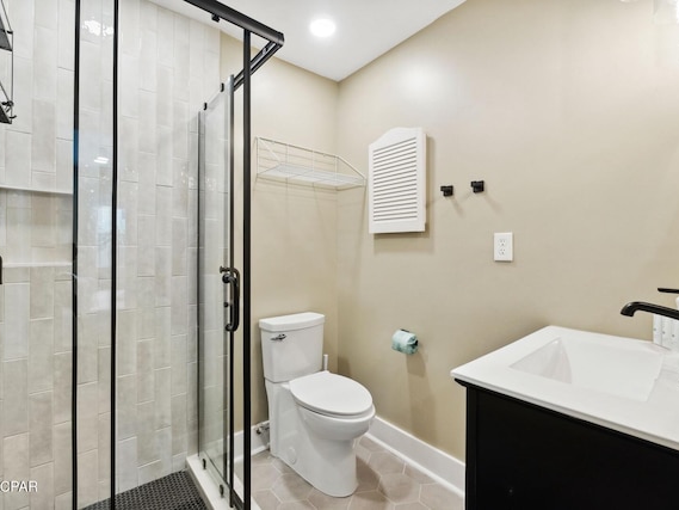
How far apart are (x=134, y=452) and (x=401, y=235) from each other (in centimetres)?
178

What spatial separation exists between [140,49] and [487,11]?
5.54ft

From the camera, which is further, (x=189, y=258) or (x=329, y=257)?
(x=329, y=257)

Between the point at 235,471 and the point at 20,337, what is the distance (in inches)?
41.6

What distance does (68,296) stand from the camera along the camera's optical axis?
136 centimetres

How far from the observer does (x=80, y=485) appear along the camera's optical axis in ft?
4.48

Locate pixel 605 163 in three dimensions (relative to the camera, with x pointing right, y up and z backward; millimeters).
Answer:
(1014, 351, -1296)

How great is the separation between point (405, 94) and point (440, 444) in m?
1.99

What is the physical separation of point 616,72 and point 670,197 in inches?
20.1

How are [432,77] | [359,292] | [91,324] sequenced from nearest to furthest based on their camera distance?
[91,324] → [432,77] → [359,292]

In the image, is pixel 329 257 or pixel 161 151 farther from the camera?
pixel 329 257

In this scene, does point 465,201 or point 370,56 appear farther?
point 370,56

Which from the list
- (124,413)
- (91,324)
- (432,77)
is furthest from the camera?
(432,77)

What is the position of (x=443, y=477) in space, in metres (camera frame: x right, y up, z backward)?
(0.54, -1.17, -1.77)

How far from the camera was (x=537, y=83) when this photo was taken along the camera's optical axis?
148 cm

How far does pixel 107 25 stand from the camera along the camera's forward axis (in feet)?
4.22

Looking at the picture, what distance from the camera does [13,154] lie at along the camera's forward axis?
1297 mm

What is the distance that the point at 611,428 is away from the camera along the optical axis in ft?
2.15

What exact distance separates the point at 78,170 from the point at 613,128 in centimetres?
195

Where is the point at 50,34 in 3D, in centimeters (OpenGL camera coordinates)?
(-120, 91, -136)

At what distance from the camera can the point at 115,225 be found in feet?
3.99

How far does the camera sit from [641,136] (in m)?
1.21

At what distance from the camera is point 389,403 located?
211 cm
